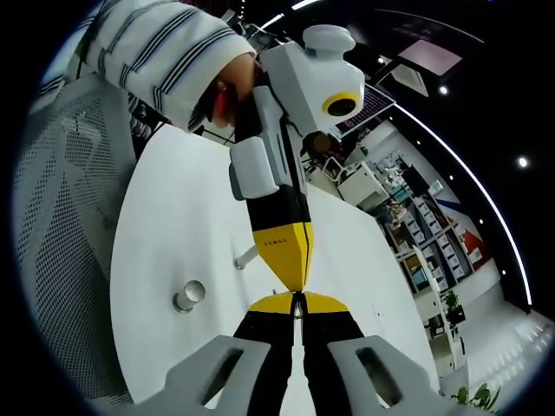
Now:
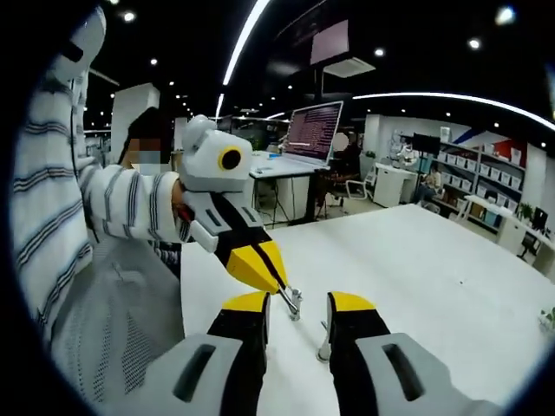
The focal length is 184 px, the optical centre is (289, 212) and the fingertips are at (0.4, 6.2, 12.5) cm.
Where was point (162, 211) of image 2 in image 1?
[195, 75]
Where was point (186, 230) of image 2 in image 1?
[200, 116]
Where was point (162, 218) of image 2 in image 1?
[186, 85]
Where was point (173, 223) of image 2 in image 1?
[196, 100]
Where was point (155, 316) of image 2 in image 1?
[95, 189]
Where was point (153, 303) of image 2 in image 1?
[98, 174]
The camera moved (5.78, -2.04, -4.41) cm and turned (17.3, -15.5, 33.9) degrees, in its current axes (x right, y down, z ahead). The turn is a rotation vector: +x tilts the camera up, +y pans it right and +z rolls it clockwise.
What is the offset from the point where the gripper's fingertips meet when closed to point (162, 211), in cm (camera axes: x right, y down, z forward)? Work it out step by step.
Same point in image 1: (195, 75)
Lens distortion: too large to triangulate
Depth by eye ≈ 19.3 cm
Right of the camera ≈ -16.0 cm
Down from the camera ≈ -0.2 cm
Offset = (right, down, depth) − fingertips = (-16.0, -0.2, 19.3) − (0.4, 6.2, 12.5) = (-16.4, -6.4, 6.8) cm
Would closing now pinch that exact spot? no
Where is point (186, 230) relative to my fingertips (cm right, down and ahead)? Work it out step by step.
Same point in image 1: (200, 116)
Lens distortion: too large to triangulate
Depth by eye ≈ 21.6 cm
Right of the camera ≈ -13.7 cm
Down from the camera ≈ 2.3 cm
Offset = (right, down, depth) − fingertips = (-13.7, 2.3, 21.6) − (0.4, 6.2, 12.5) = (-14.1, -3.9, 9.1) cm
Would closing now pinch that exact spot? no
